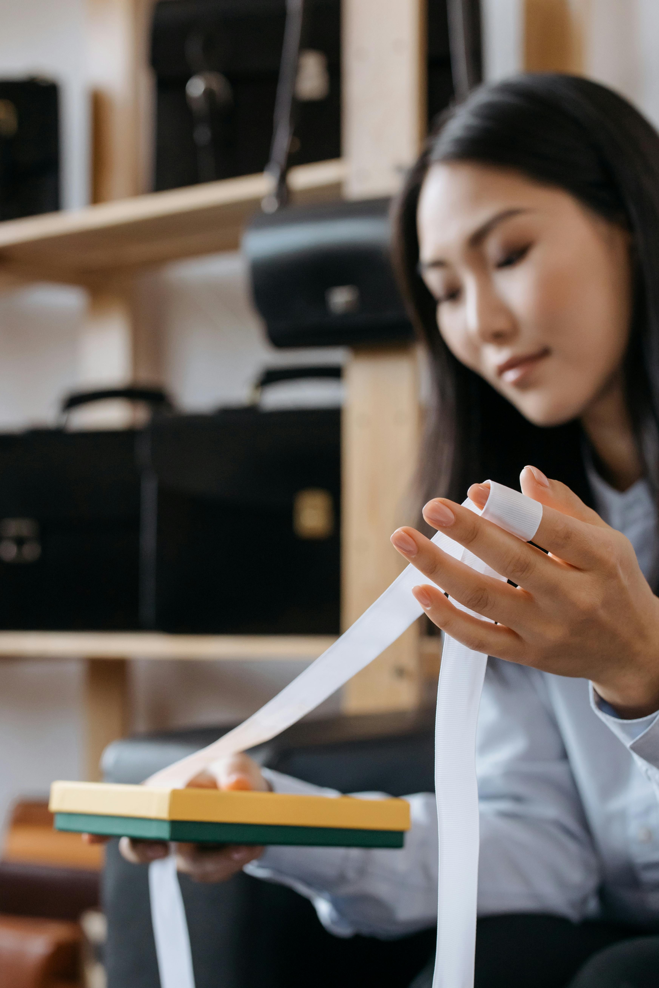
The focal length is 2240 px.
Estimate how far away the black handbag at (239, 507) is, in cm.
224.7
